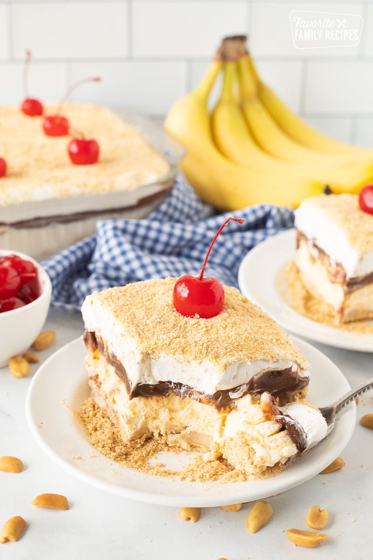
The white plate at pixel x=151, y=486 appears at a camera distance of 16.2 inches.
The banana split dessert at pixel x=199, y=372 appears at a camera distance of 17.1 inches.
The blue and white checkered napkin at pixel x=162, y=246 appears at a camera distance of 24.8 inches.
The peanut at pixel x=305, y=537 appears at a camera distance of 16.0 inches.
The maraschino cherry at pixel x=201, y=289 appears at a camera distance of 17.7 inches.
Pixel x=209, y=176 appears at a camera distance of 28.5 inches.
